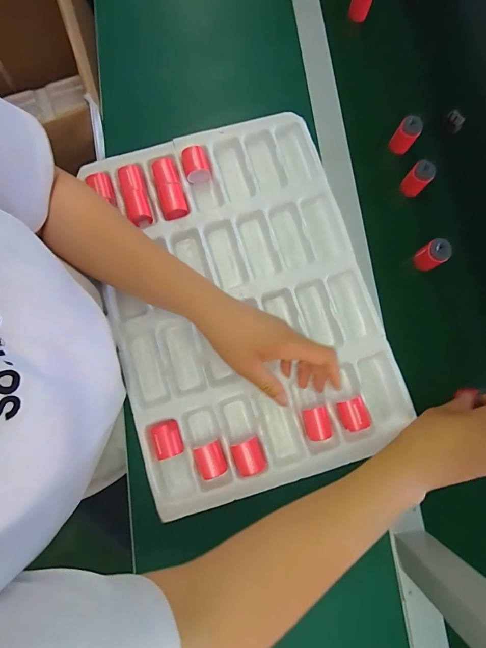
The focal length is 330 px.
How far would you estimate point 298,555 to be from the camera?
0.295 metres

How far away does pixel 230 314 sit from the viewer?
1.063ft

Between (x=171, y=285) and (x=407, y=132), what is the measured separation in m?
0.383

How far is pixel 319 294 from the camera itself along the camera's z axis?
0.426 meters

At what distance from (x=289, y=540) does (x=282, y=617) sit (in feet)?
0.182

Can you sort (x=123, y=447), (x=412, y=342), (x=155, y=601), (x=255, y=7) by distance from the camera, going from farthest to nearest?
1. (x=412, y=342)
2. (x=255, y=7)
3. (x=123, y=447)
4. (x=155, y=601)

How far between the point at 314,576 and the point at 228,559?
7.5cm

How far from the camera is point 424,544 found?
0.359 meters

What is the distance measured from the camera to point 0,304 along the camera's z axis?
210 mm

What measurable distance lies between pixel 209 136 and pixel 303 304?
0.257m

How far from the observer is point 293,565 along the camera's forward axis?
288mm

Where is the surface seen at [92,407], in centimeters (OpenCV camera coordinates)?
(-12.8, 7.1, 28.2)

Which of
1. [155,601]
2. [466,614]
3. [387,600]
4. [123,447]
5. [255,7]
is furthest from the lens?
[255,7]

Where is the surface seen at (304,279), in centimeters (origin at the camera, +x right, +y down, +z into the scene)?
(7.8, -5.6, 42.3)

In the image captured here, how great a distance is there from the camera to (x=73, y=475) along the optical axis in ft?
0.904

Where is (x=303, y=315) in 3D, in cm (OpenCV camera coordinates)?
(7.7, -1.1, 42.4)

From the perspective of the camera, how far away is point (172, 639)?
225mm

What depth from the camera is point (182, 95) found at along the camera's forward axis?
0.590 m

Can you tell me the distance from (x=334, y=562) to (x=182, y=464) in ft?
0.599

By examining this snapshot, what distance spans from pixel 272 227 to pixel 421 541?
402 millimetres

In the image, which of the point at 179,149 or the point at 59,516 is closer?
the point at 59,516

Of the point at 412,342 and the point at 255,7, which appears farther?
the point at 412,342

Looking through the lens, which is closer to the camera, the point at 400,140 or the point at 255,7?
the point at 400,140
